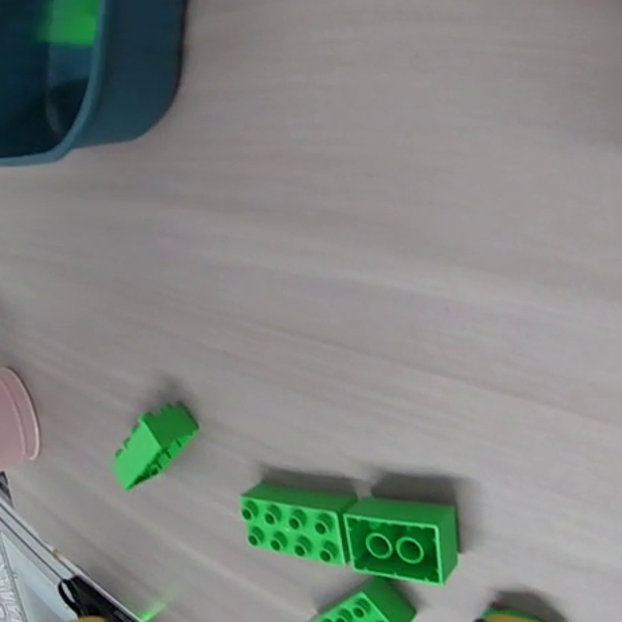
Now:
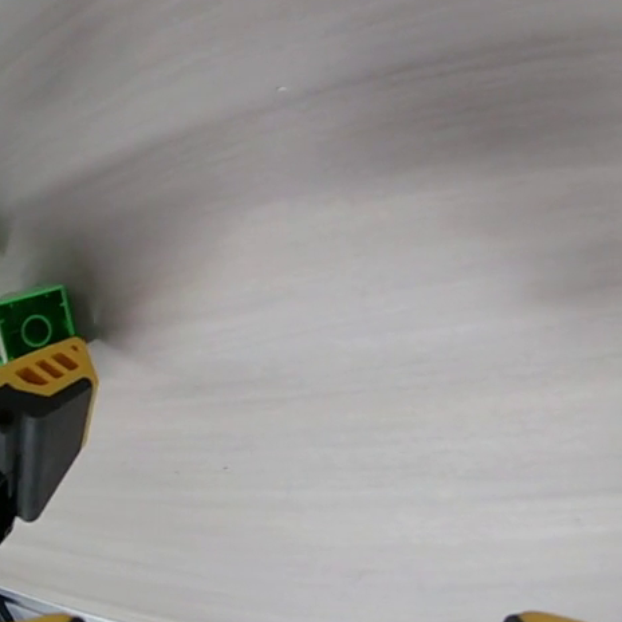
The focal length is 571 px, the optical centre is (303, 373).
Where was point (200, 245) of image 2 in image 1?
out of view
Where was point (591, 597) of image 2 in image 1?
out of view
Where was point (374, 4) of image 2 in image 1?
out of view
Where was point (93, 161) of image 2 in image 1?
out of view
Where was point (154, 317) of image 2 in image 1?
out of view
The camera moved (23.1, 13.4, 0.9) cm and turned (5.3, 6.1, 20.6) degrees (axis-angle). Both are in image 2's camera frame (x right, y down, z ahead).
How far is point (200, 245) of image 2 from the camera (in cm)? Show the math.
Match in image 1: out of view, so can't triangulate
Depth ≈ 19.1 cm
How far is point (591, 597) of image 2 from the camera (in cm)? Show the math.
Match in image 1: out of view, so can't triangulate
Depth ≈ 18.2 cm
